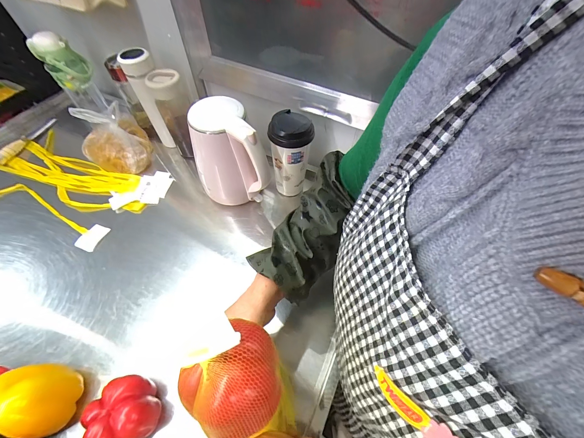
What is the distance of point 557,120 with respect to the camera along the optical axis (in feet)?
0.416

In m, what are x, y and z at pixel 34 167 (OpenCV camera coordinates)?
(-0.673, -0.134, 0.671)

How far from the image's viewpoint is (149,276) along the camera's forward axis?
522mm

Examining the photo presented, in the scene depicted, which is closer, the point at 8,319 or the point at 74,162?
the point at 8,319

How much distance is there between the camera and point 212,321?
502mm

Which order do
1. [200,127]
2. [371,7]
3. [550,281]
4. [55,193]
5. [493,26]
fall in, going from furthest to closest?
1. [55,193]
2. [200,127]
3. [371,7]
4. [493,26]
5. [550,281]

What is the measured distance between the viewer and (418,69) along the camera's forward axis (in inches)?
7.68

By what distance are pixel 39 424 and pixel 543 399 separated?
0.539 m

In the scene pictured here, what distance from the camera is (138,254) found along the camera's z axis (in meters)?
0.550

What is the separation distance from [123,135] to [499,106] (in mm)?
783

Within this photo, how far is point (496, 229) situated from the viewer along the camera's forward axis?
0.136 meters

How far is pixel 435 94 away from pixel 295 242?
24.5cm

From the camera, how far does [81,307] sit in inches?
18.98

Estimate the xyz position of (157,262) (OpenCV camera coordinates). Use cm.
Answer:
(-28.1, 9.1, 53.7)

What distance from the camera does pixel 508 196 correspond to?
0.139 m

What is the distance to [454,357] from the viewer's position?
0.468 ft

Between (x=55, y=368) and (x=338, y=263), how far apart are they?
44.8cm

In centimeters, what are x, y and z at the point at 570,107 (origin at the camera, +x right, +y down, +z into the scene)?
(13.3, -5.4, 12.3)

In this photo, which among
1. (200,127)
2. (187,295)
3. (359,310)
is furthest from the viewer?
(187,295)

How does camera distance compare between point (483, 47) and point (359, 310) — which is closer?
point (483, 47)

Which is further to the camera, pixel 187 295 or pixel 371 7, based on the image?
pixel 187 295

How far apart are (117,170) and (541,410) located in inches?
31.72

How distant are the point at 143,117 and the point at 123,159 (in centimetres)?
14.6
